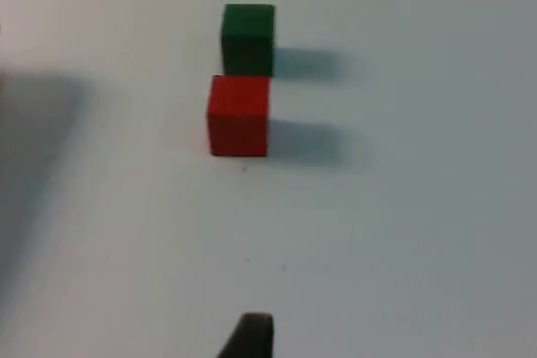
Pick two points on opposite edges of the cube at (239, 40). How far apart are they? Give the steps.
True size ≈ 4.8 cm
Endpoints: (221, 40), (273, 40)
Size in the image = 273 − 221 = 52 px
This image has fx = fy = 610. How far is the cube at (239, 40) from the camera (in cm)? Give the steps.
Depth = focal length × true size ÷ size in the image = 610 × 4.8 ÷ 52 = 56.3 cm
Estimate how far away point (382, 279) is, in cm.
44.7
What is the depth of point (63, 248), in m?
0.47
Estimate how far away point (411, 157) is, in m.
0.53
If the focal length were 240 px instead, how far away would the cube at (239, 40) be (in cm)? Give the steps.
Depth = focal length × true size ÷ size in the image = 240 × 4.8 ÷ 52 = 22.2 cm
